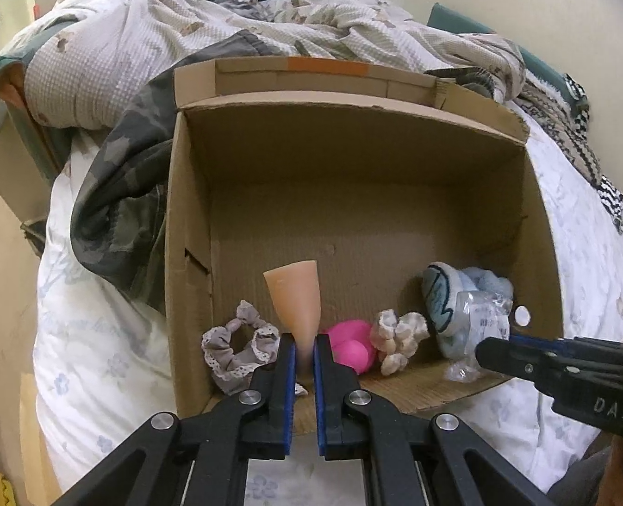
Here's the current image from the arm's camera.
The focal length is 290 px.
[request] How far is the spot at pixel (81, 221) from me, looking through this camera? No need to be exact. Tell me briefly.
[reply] The spot at pixel (81, 221) appears at a camera distance of 7 in.
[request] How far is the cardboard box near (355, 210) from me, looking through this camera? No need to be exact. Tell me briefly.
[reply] The cardboard box near (355, 210) appears at a camera distance of 10 in.
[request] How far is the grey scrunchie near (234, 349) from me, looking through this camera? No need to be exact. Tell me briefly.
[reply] The grey scrunchie near (234, 349) appears at a camera distance of 7 in.
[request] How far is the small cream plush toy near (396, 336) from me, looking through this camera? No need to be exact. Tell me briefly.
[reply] The small cream plush toy near (396, 336) appears at a camera distance of 8 in.
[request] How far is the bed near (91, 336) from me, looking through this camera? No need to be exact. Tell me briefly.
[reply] The bed near (91, 336) appears at a camera distance of 7 in.
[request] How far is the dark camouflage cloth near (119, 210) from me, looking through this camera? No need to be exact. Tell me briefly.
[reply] The dark camouflage cloth near (119, 210) appears at a camera distance of 8 in.
